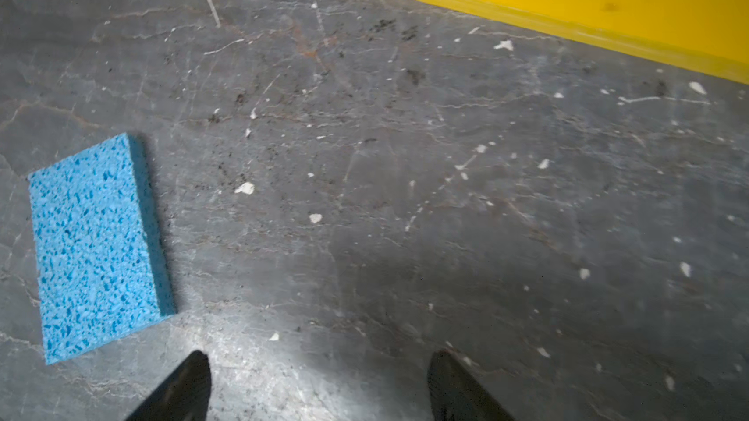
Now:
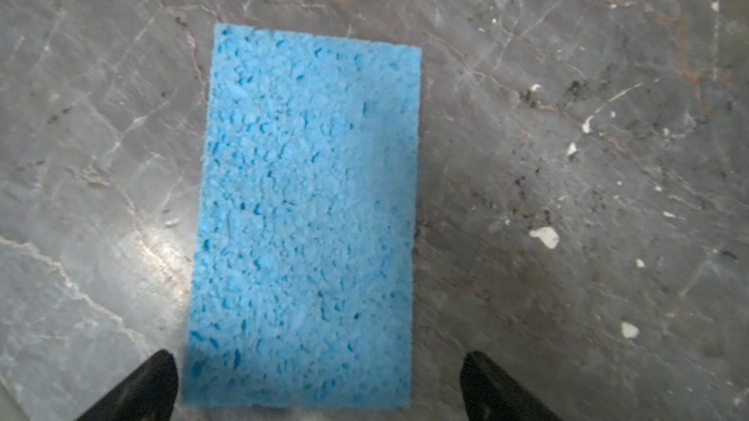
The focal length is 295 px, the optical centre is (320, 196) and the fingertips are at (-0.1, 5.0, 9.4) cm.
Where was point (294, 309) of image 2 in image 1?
[90, 292]
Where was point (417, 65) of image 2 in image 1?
[126, 141]
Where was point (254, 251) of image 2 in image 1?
[66, 272]
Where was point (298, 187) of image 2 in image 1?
[80, 231]
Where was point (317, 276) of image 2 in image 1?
[99, 270]
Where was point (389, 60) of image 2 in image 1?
[111, 146]
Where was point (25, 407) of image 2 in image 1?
out of view
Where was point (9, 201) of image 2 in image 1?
out of view
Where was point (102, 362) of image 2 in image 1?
[24, 368]
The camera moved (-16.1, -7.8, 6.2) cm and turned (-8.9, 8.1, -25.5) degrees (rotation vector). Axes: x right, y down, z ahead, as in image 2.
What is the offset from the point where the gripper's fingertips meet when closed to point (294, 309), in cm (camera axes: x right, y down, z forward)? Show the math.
In image 1: (90, 292)
Lens distortion: small
Corrected for the turn = (90, 292) rotated by (8.9, -8.1, 25.5) degrees = (6, 124)
Disparity in x = 6 - 294 = -288 px
Pixels from centre = 6 - 320 = -314 px
Depth = (focal length * move right - pixels from centre * move ahead) / disparity = (295 * (-16.1) - (-314) * 6.2) / (-288) = (-4749.5 - (-1946.8)) / (-288) = -2802.7 / (-288) = 9.7 cm
Right of the camera: about -0.8 cm
Down from the camera: about 3.5 cm
From the fingertips = (right, down, depth) - fingertips = (-0.8, 3.5, 9.7) - (-0.1, 5.0, 9.4) = (-0.7, -1.5, 0.3) cm
Between the fingers? maybe
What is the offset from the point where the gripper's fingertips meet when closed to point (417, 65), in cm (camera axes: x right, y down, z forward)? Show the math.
In image 1: (126, 141)
Lens distortion: small
Corrected for the turn = (126, 141) rotated by (8.9, -8.1, 25.5) degrees = (108, -21)
Disparity in x = 108 - 417 = -309 px
Pixels from centre = 108 - 320 = -212 px
Depth = (focal length * move right - pixels from centre * move ahead) / disparity = (295 * (-16.1) - (-212) * 6.2) / (-309) = (-4749.5 - (-1314.4)) / (-309) = -3435.1 / (-309) = 11.1 cm
Right of the camera: about 3.6 cm
Down from the camera: about -4.6 cm
From the fingertips = (right, down, depth) - fingertips = (3.6, -4.6, 11.1) - (-0.1, 5.0, 9.4) = (3.7, -9.6, 1.7) cm
Between the fingers? no
